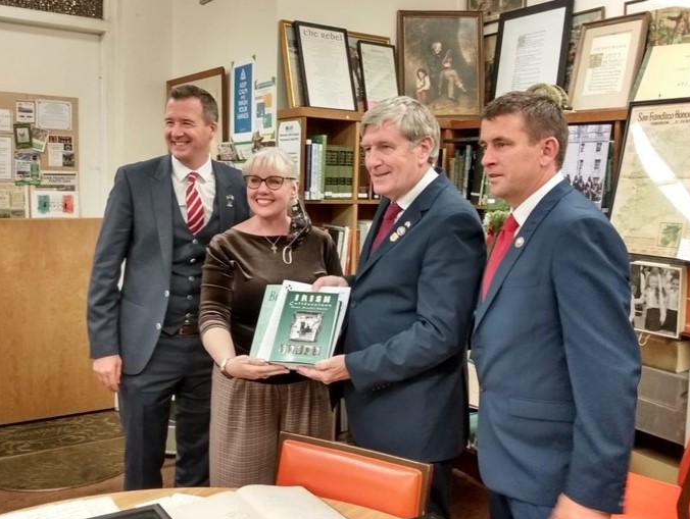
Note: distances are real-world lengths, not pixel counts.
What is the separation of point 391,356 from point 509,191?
1.50 ft

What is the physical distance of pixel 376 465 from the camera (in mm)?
1491

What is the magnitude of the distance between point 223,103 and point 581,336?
9.50 ft

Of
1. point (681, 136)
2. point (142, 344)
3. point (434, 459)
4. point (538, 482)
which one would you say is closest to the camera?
point (538, 482)

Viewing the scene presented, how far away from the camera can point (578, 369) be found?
4.26ft

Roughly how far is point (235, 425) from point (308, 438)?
13.6 inches

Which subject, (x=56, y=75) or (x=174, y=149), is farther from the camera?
(x=56, y=75)

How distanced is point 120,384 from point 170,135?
840mm

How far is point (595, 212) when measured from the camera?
1.35 m

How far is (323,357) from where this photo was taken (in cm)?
173

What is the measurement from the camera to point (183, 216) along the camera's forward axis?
2238 mm

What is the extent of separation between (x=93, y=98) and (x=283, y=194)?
2.76 metres

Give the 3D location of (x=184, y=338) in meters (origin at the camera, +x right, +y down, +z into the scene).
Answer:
(-0.52, 0.25, 2.23)

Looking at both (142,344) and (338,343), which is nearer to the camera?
(338,343)

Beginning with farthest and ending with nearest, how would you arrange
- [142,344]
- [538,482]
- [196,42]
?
[196,42], [142,344], [538,482]

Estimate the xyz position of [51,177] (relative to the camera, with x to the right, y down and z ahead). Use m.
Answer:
(-1.77, -0.49, 4.11)

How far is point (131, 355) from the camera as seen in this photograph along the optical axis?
221 centimetres

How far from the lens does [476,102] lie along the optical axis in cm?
378

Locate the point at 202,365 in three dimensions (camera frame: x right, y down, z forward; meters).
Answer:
(-0.47, 0.35, 2.27)

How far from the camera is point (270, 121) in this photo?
349 centimetres

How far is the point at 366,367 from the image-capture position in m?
1.64

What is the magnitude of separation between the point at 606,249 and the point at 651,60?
2.00m

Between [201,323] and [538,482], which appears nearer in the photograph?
[538,482]
